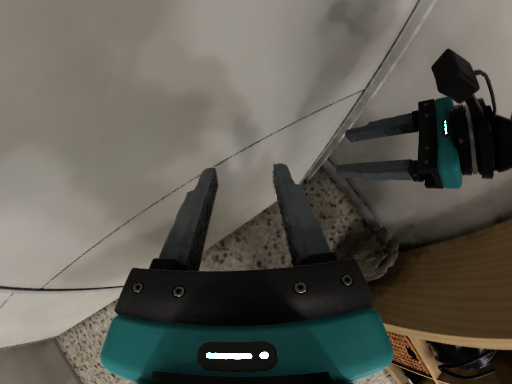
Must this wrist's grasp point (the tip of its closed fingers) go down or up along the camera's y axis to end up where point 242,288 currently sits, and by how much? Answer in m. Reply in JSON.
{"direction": "down", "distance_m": 0.043}

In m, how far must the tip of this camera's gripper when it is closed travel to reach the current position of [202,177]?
0.04

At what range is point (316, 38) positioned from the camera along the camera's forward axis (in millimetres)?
156

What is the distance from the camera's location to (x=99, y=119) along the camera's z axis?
97 millimetres

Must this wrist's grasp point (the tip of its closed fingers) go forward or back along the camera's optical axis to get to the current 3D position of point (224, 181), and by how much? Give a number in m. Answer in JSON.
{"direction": "forward", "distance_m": 0.154}

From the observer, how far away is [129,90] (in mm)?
98

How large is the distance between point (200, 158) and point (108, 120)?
123mm

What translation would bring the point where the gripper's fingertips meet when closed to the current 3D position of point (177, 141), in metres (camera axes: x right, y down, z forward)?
(-0.062, -0.032, 0.004)

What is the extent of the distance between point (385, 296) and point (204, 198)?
2.577 ft

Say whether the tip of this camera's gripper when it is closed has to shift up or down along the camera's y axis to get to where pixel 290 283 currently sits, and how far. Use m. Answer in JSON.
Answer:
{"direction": "down", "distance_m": 0.042}

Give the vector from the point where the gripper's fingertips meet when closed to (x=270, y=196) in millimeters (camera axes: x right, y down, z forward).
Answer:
(58, 29, 516)

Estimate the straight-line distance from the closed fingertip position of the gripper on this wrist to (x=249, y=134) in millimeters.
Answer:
99

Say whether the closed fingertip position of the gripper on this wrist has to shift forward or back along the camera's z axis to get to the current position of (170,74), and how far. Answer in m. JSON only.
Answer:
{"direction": "back", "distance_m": 0.058}

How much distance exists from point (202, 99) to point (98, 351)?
1.13 m

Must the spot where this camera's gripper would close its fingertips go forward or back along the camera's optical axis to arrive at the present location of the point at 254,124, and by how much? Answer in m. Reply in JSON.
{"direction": "forward", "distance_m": 0.067}

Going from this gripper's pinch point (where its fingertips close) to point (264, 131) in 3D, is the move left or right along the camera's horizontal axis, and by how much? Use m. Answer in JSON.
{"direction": "right", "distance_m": 0.020}

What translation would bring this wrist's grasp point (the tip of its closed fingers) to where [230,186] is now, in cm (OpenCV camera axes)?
(-3.6, 0.4, 19.1)

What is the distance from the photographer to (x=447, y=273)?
0.39 meters

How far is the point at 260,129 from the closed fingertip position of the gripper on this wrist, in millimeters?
110

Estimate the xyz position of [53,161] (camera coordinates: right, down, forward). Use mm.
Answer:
(-136, -20, 87)
